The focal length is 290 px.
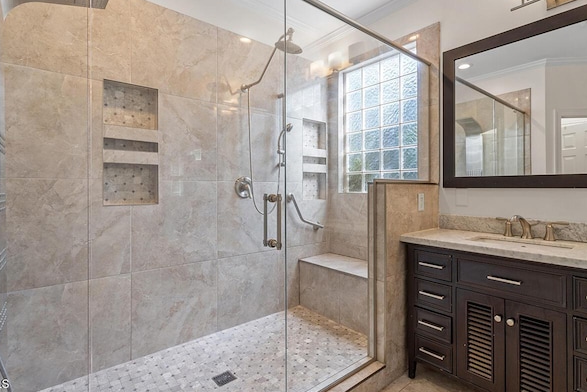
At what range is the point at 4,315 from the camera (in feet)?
4.80

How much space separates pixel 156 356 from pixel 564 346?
7.41ft

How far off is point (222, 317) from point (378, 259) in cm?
132

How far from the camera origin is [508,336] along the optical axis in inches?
56.9

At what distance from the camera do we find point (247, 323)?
2.41 m

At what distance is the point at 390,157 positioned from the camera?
2.34 metres

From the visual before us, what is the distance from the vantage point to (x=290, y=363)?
1883 millimetres

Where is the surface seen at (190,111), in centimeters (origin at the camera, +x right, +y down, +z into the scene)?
(-75, -62, 213)

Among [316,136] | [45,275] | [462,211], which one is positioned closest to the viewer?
[45,275]

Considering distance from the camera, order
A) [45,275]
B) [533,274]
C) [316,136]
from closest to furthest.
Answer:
1. [533,274]
2. [45,275]
3. [316,136]

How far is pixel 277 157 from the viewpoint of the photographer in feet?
7.61

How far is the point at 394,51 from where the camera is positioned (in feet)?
7.15

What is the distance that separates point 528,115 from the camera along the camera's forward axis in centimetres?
175

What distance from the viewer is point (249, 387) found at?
5.55 feet

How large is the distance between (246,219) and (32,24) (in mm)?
1721

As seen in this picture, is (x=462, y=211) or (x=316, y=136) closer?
(x=462, y=211)

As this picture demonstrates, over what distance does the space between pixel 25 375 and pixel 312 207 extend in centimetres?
202

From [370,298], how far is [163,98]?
194 centimetres

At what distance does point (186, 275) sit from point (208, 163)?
85cm

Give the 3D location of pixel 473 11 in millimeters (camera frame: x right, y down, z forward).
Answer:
(1254, -1286, 1988)

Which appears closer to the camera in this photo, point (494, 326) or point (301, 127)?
point (494, 326)

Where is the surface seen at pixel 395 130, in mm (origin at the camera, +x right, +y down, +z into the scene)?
(826, -532, 2338)

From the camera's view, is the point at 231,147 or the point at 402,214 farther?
the point at 231,147
